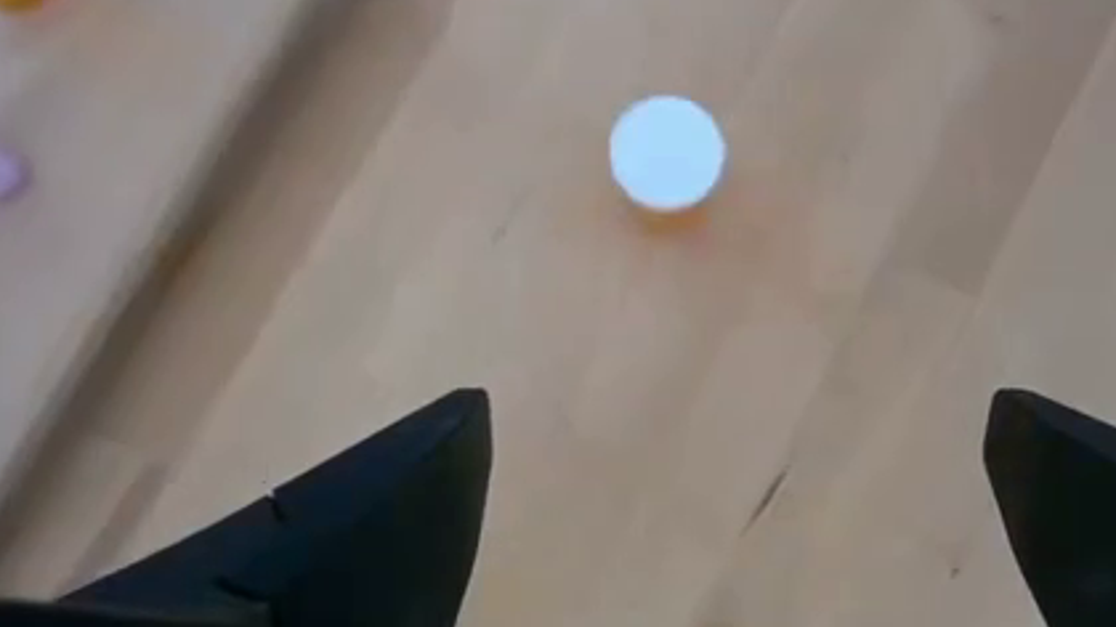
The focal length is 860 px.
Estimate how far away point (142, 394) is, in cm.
38.6
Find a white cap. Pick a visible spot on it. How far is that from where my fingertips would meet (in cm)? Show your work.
Where the fingertips would meet: pixel (735, 439), depth ≈ 11.0 cm
White cap: pixel (668, 144), depth ≈ 33.4 cm
Forward = object depth - fingertip depth = 33.4 - 11.0 = 22.4 cm
Right of the fingertips ≈ -0.5 cm
Down from the fingertips ≈ -7.5 cm
Distance = √(forward² + right² + down²) = √(22.4² + (-0.5)² + (-7.5)²) = 23.6 cm
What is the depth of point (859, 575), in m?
0.381
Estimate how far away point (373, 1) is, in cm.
41.1
